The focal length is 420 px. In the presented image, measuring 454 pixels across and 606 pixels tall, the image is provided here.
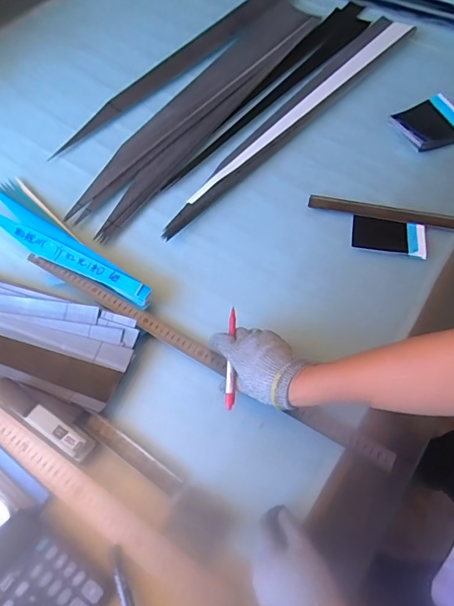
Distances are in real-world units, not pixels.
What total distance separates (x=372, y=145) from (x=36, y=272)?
69.4cm

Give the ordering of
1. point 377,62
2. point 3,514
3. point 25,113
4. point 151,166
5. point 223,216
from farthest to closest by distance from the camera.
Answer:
point 377,62
point 25,113
point 151,166
point 223,216
point 3,514

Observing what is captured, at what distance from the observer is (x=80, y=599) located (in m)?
0.47

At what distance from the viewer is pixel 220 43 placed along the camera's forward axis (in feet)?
3.45

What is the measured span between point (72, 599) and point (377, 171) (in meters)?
0.85

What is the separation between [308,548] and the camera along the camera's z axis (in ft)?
1.50

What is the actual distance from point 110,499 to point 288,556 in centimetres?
23.1

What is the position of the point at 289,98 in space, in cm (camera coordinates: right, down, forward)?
(13.7, -44.9, 93.7)

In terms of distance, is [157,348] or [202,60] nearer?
[157,348]

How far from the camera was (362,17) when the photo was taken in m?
1.19

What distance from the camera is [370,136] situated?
2.922 feet

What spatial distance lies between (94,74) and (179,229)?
55.8cm

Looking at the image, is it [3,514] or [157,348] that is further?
[157,348]

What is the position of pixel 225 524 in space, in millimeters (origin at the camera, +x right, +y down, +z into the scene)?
(-2, 270, 512)

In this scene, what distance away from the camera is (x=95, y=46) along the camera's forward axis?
1099mm

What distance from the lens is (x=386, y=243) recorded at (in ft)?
2.37

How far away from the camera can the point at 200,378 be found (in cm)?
61.3

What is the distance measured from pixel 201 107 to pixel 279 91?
18.7 centimetres

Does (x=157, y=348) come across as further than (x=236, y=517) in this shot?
Yes

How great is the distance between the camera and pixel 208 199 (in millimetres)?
780

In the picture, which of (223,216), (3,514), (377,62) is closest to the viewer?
(3,514)

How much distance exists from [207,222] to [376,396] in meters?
0.44

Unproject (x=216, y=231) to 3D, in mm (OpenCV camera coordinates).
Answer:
(-18, -126, 749)
